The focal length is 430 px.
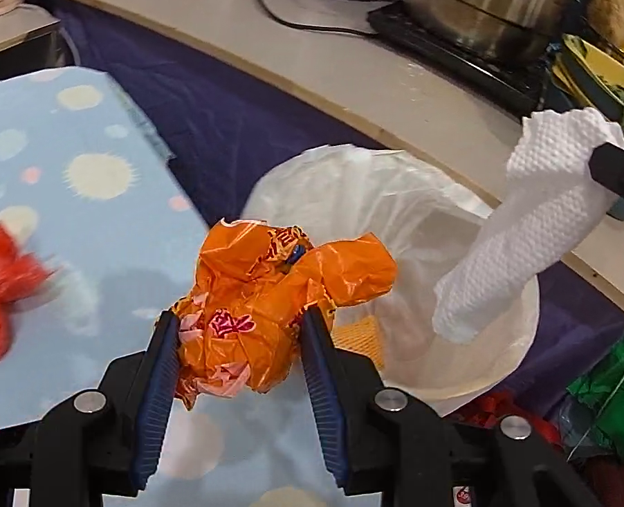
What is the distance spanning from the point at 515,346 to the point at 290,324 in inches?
9.90

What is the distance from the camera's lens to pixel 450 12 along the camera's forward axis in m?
0.50

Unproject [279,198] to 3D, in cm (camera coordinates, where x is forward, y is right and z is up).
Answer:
(33.8, -2.6, 4.4)

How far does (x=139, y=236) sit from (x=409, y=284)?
0.30 m

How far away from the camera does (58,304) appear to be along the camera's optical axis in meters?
0.26

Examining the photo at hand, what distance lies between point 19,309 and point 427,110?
1.518 ft

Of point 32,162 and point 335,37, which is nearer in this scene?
point 32,162

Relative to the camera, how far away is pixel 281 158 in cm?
62.7

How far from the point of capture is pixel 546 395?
0.65m

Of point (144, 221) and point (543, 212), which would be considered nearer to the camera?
point (543, 212)

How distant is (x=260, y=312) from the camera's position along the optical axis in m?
0.12

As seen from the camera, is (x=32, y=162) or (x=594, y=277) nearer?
(x=32, y=162)

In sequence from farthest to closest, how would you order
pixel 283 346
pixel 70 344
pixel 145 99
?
pixel 145 99
pixel 70 344
pixel 283 346

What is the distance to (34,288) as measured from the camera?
0.782 ft

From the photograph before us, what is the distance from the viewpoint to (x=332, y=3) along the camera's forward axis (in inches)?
26.19

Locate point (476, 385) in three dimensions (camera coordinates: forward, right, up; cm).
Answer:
(27.6, 11.8, -9.4)

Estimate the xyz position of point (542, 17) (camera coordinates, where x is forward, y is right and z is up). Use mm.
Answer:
(472, 345, 314)

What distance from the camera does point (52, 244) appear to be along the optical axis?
0.925 feet

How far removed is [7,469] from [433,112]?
1.666 ft

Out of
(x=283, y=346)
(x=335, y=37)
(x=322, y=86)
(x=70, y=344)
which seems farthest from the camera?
(x=335, y=37)

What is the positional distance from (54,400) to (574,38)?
0.68 metres

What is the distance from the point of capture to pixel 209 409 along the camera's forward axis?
0.823ft

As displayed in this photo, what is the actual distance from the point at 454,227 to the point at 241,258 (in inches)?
12.81
